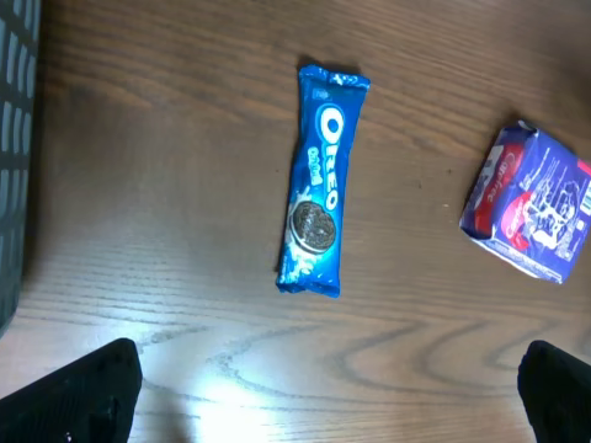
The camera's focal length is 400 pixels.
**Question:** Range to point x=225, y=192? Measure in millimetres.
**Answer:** 352 mm.

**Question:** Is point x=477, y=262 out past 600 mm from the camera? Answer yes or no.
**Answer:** No.

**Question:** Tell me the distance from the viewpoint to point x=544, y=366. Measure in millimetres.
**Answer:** 82 mm.

